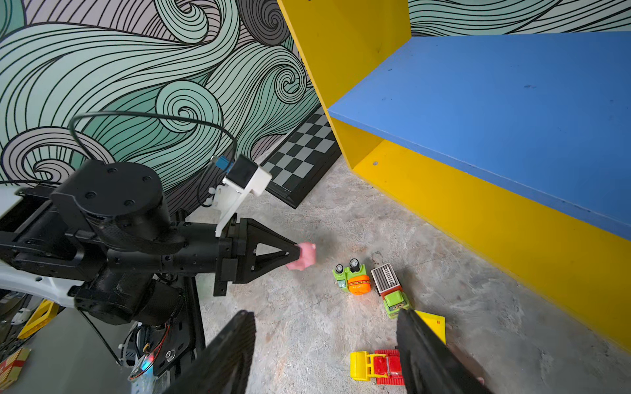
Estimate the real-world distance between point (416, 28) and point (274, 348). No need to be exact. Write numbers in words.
Six hundred seventy-eight millimetres
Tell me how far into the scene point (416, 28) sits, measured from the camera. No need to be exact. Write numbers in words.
Five hundred twenty-nine millimetres
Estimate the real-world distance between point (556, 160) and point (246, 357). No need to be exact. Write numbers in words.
Two hundred twenty-five millimetres
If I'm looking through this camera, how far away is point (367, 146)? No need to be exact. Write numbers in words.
Four hundred twenty-nine millimetres
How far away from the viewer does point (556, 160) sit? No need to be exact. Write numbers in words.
One hundred fifty-seven millimetres
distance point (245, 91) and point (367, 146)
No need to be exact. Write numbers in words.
Three hundred eighty-seven millimetres
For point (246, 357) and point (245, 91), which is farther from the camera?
Point (245, 91)
